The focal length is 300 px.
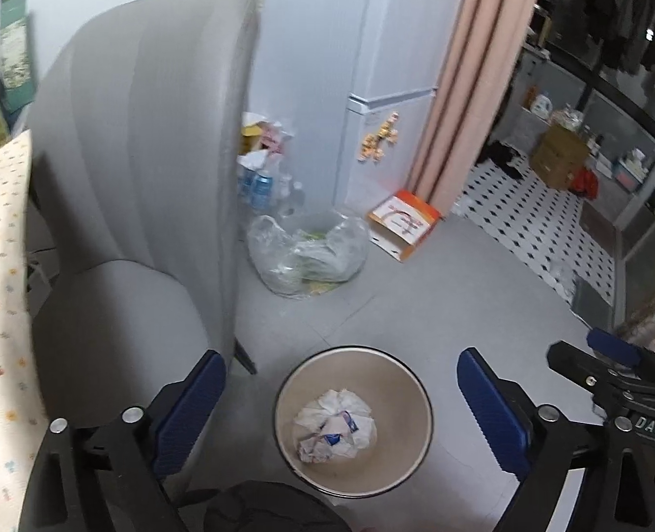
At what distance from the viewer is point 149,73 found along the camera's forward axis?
28.0 cm

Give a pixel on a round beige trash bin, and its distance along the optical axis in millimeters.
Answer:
(286, 397), 428 millimeters

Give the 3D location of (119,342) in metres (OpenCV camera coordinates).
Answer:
(-0.341, 0.122, 0.396)

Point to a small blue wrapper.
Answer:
[335, 431]

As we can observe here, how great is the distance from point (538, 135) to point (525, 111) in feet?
0.765

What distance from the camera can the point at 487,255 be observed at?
48.61 inches

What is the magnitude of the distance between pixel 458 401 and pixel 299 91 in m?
1.089

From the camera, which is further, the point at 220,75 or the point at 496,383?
the point at 220,75

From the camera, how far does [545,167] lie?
1.803 meters

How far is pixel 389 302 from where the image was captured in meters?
1.028

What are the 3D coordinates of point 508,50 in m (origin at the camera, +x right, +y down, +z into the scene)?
(0.577, -0.705, 0.660)

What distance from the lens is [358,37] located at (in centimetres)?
58.3

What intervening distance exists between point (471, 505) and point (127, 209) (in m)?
1.128

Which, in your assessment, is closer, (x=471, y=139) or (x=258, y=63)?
(x=258, y=63)

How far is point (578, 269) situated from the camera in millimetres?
1266

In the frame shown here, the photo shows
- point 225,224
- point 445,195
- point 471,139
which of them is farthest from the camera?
point 445,195

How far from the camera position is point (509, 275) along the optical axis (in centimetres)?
117.4

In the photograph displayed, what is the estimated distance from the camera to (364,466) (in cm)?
52.2

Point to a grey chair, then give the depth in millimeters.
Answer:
[144,151], 338 millimeters

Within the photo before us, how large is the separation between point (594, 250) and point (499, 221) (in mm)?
862
